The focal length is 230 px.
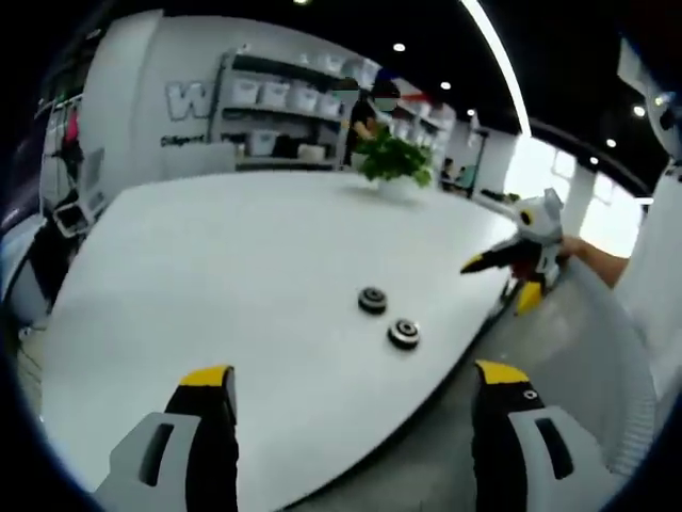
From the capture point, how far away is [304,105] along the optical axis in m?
1.876

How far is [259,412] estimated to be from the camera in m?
0.161

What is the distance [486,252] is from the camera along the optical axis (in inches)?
13.06

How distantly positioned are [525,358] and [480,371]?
0.204 metres

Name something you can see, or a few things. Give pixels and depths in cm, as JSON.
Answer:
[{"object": "white counter", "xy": [213, 268], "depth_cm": 32.3}, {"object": "potted plant", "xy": [394, 159], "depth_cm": 83.9}]

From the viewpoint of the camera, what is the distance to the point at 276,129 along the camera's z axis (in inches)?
92.03

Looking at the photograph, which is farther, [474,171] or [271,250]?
[474,171]

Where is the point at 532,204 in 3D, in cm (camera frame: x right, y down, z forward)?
(25.8, -8.2, 23.4)

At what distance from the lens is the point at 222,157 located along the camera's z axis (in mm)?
1042

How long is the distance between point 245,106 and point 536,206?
7.359ft

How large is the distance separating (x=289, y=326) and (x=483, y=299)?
36.6cm

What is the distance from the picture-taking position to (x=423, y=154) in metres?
0.837

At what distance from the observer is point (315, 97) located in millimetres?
1908

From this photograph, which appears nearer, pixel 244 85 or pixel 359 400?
pixel 359 400

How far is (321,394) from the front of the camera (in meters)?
0.193

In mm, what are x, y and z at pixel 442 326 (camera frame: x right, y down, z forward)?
(139, 96, 307)

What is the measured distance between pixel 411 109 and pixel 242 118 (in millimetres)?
2412

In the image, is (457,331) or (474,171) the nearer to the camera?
(457,331)
